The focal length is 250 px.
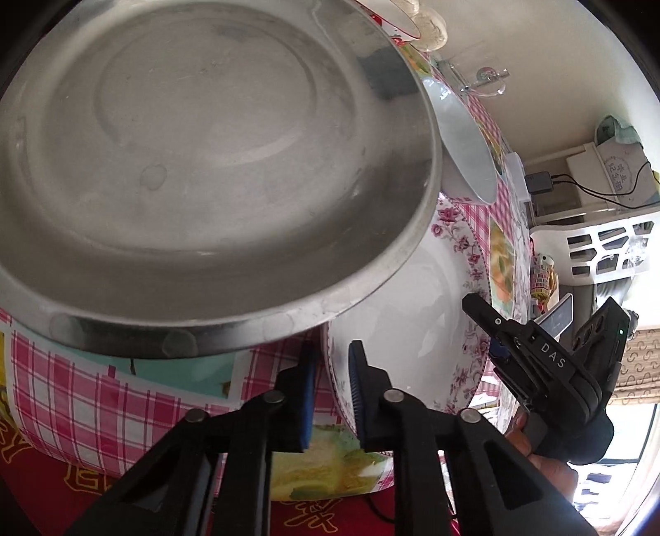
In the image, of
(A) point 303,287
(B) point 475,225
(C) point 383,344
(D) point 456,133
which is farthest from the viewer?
(B) point 475,225

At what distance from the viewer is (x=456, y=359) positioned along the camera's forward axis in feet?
0.63

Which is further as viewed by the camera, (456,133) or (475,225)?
(475,225)

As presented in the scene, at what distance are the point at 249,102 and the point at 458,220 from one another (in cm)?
16.8

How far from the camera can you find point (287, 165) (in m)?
0.10

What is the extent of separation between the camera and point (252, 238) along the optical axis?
0.296 ft

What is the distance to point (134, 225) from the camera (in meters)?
0.06

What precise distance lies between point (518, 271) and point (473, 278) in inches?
10.08

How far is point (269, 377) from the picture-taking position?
11.5 centimetres

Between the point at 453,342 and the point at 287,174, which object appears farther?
the point at 453,342

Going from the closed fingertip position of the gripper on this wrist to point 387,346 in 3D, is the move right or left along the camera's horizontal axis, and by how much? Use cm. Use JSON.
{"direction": "right", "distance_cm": 3.7}

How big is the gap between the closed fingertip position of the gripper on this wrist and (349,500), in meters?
0.13

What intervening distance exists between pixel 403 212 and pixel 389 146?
0.05 meters

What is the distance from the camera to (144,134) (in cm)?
6.5

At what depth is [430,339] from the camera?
7.03 inches

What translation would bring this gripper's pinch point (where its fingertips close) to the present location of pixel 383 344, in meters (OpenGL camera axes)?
(0.034, -0.003, -0.020)

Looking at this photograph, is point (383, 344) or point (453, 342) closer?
point (383, 344)

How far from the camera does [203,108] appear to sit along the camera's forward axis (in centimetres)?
7.9

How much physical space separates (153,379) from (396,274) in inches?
5.87

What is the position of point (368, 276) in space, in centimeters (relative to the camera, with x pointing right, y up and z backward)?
(1.2, 0.2, -7.5)

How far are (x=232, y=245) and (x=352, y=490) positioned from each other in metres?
0.18

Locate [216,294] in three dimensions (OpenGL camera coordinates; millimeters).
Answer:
(-29, -3, -60)

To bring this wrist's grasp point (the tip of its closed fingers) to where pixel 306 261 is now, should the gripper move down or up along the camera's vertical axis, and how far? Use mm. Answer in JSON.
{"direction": "up", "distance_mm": 42}

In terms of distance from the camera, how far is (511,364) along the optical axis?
0.586ft

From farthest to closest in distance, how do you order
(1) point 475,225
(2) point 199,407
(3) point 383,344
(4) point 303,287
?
(1) point 475,225 > (3) point 383,344 > (2) point 199,407 > (4) point 303,287

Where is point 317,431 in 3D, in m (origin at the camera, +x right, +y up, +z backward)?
(-0.006, -0.083, -0.125)

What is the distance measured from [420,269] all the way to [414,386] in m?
0.08
